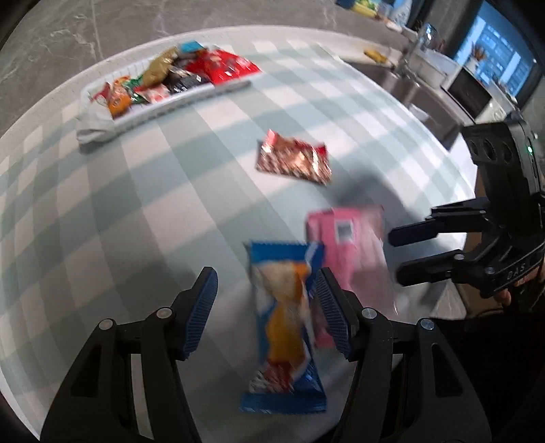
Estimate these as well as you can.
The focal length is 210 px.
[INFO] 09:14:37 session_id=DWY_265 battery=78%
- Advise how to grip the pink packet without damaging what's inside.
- Gently, without squeezing hard
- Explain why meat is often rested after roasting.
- Resting lets the juices settle back through the meat, so less is lost when it is cut.
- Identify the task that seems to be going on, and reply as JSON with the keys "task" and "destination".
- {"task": "sorting snack packets", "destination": "white tray"}
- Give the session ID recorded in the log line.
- DWY_265
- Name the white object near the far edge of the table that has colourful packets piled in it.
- A tray
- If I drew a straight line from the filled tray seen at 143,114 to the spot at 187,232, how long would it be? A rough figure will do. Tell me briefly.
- roughly 168 millimetres
